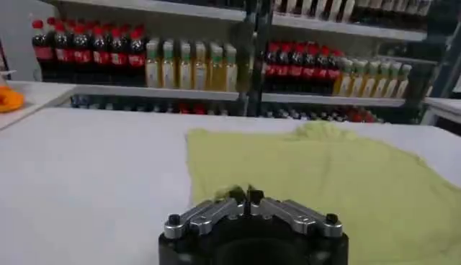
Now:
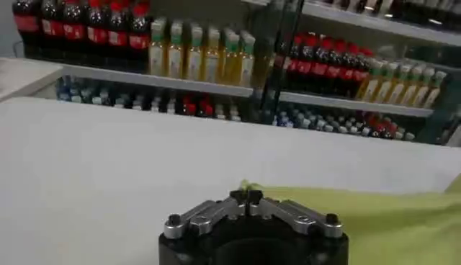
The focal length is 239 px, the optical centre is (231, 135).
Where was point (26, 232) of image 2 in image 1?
[73, 180]
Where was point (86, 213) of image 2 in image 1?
[108, 171]
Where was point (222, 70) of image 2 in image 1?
[210, 79]
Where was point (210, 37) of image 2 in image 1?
[197, 51]
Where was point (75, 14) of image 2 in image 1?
[83, 41]
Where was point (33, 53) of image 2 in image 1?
[49, 78]
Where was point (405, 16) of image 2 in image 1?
[367, 20]
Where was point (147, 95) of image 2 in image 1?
[147, 106]
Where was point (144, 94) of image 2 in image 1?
[144, 105]
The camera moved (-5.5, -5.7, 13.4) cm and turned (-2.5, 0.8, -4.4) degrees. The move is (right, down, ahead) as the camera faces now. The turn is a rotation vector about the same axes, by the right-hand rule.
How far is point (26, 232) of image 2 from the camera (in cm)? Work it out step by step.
In image 1: (73, 180)
Lens distortion: small
Corrected for the turn = (73, 180) rotated by (2.5, -0.8, 4.4) degrees = (67, 157)
Shift in y = 157 - 232 = -75 px
Pixels from centre = 157 - 135 = 22 px
Depth = (focal length * move down - pixels from centre * move ahead) / shift = (239 * (-5.7) - 22 * 13.4) / (-75) = (-1362.3 - 294.8) / (-75) = -1657.1 / (-75) = 22.1 cm
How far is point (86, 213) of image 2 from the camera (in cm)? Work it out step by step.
In image 1: (108, 171)
Lens distortion: small
Corrected for the turn = (108, 171) rotated by (2.5, -0.8, 4.4) degrees = (102, 151)
Shift in y = 151 - 213 = -62 px
Pixels from centre = 151 - 135 = 16 px
Depth = (focal length * move down - pixels from centre * move ahead) / shift = (239 * (-5.7) - 16 * 13.4) / (-62) = (-1362.3 - 214.4) / (-62) = -1576.7 / (-62) = 25.4 cm
